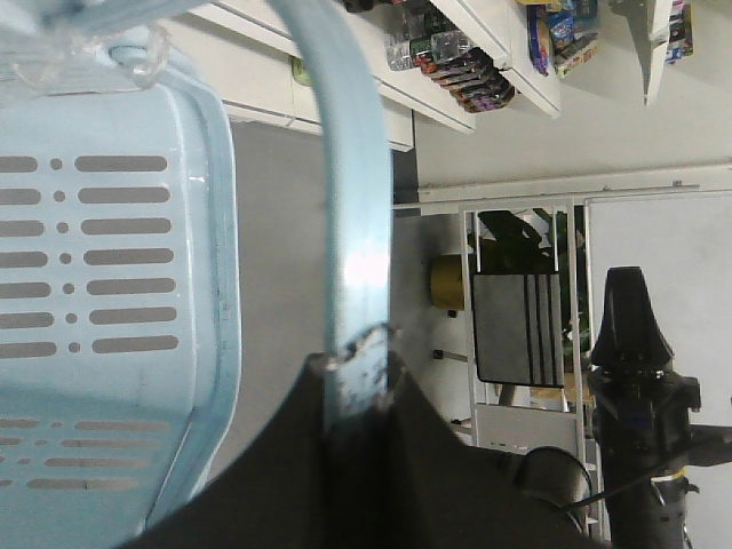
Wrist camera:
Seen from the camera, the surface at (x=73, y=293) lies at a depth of 0.29 metres.
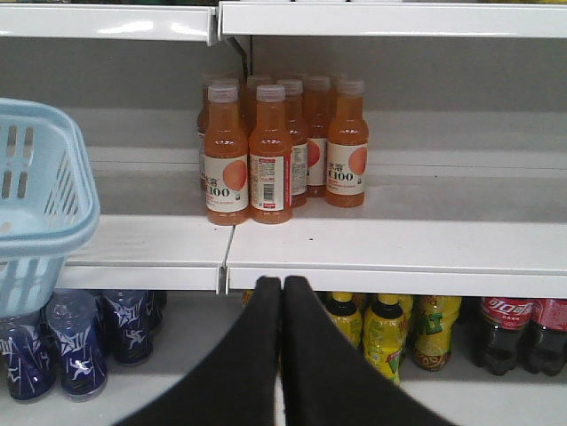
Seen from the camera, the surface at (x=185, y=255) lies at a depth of 0.57 metres.
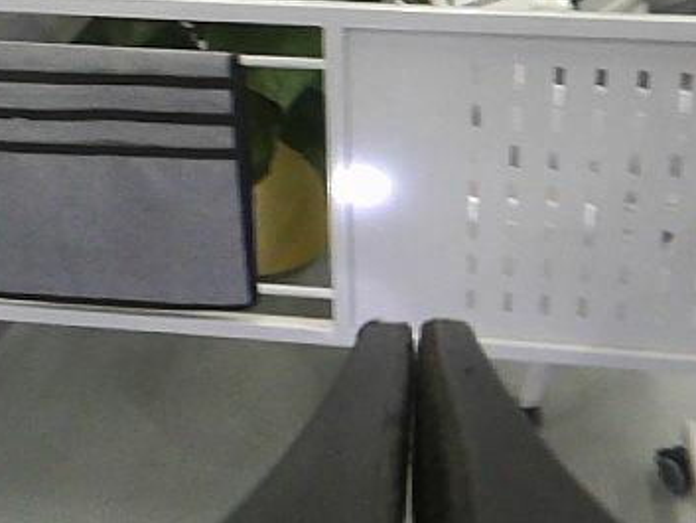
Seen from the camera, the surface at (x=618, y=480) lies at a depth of 1.46 metres.
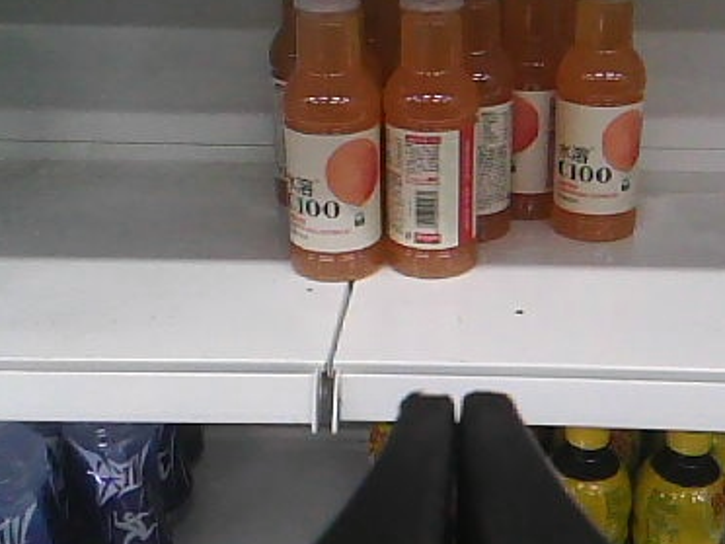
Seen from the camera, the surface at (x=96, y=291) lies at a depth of 0.65 metres.
